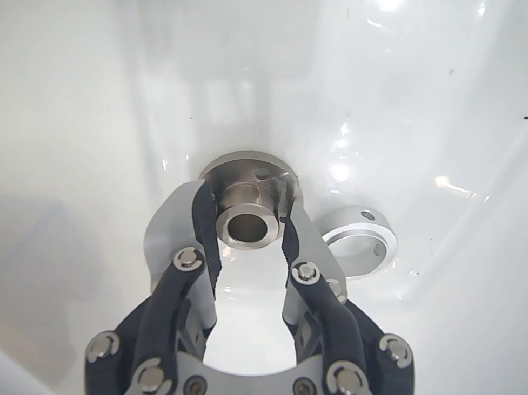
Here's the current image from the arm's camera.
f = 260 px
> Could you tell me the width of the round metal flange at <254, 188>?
about 4.1 cm
